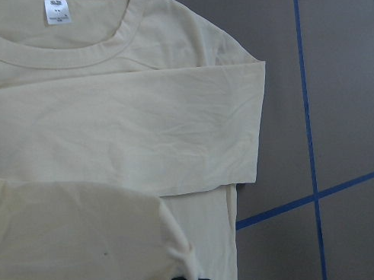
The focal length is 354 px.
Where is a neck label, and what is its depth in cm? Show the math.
Location: (57, 10)
Opposite edges: (46, 12), (67, 9)
Size in pixels = √((67 - 46)² + (12 - 9)²) = 21 px
Physical size ≈ 2.0 cm
Depth = focal length · physical size / size in pixels = 354 · 2.0 / 21 = 33.7 cm
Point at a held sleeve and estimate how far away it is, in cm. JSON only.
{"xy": [75, 237], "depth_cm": 22.9}
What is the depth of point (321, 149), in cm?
54.1
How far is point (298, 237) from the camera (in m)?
0.492
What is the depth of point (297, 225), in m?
0.493
